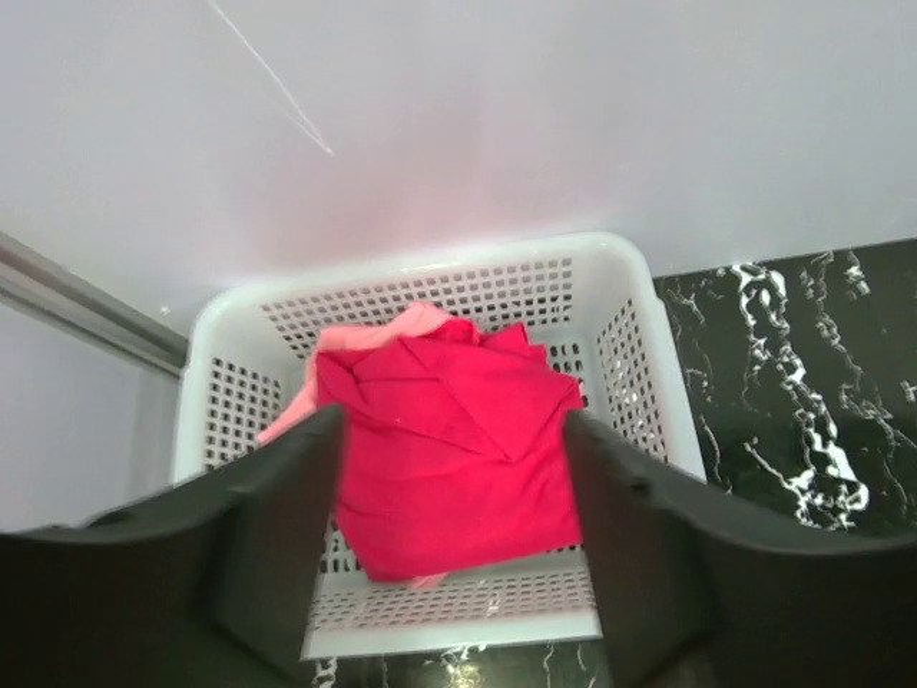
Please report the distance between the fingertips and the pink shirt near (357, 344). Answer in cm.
32.2 centimetres, roughly.
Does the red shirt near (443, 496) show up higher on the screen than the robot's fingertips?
No.
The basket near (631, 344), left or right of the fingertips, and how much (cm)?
Estimate: 12.3 centimetres to the right.
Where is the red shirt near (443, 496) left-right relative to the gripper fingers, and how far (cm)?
Something like 1.2 centimetres to the left.
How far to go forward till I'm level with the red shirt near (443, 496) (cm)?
Roughly 10.6 centimetres ahead of the tips.
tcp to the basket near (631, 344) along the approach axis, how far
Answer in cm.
18.2 centimetres from the fingertips.
